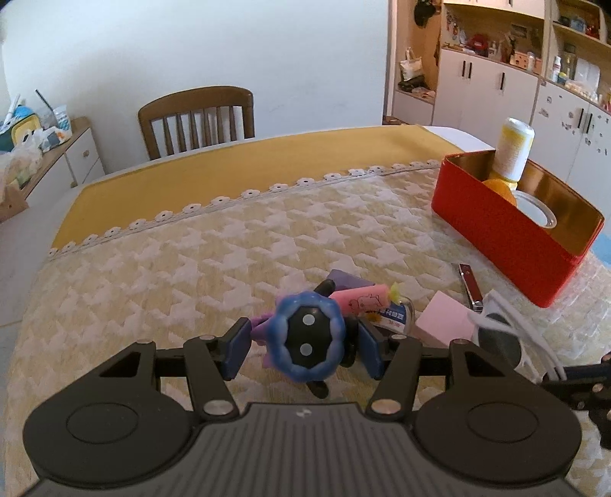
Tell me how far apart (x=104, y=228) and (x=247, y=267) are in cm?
21.1

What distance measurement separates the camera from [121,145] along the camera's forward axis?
90.0 centimetres

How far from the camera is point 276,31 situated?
84.1 centimetres

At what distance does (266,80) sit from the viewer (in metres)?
0.97

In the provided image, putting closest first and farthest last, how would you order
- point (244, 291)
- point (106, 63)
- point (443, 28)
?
point (244, 291) → point (106, 63) → point (443, 28)

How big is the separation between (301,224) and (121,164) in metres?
1.04

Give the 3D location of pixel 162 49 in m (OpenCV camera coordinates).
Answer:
(-0.501, -0.733, 0.733)

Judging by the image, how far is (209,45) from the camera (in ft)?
2.61

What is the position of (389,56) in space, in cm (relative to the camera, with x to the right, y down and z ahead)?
(90.6, -206.7, 236.3)

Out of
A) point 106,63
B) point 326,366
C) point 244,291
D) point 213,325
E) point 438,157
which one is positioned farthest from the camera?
point 106,63

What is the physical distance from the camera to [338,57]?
38.97 inches

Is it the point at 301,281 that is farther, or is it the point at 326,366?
the point at 301,281

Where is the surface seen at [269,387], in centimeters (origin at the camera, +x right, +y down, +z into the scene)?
(-2.1, 8.3, 16.5)

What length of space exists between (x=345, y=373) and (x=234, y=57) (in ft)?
3.62

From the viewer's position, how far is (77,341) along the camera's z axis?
180 mm

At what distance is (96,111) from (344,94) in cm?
104.0

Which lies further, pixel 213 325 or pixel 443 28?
pixel 443 28

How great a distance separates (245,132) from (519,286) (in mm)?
920

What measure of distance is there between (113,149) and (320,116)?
890mm

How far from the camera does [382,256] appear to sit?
24.8 cm

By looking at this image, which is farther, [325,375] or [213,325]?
[213,325]

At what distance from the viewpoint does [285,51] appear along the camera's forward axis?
2.986 ft

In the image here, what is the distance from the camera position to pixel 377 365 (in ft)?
0.32
